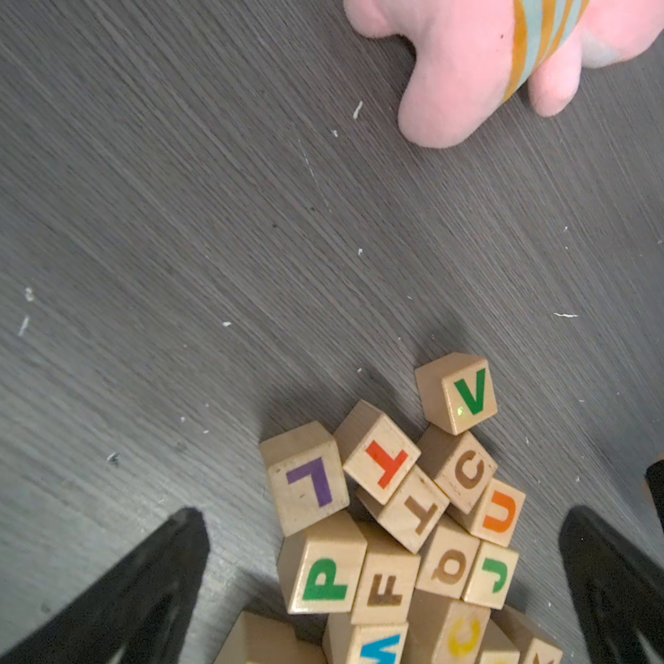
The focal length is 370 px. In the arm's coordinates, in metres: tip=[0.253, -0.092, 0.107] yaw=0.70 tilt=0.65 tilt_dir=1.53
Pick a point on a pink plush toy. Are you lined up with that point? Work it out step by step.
Pink plush toy: pixel (486, 45)
Going straight down, the gripper lands at: (301, 453)
Error right in the image ≈ 0.067 m
Error up in the image ≈ 0.155 m
Image right, in the arm's axes = (cos(yaw), sin(yaw)) = (cos(0.70), sin(0.70)) = (0.765, 0.644)
Image up, in the arm's axes = (-sin(yaw), cos(yaw)) = (-0.644, 0.765)
Move = error right × image right + error up × image up = 0.067 × (0.765, 0.644) + 0.155 × (-0.644, 0.765) = (-0.049, 0.162) m
New position = tip + move = (0.253, -0.092) + (-0.049, 0.162) = (0.204, 0.070) m
Distance to move = √((-0.049)² + 0.162²) = 0.169 m
Lined up (within 0.02 m)? 0.169 ≥ 0.02, so no
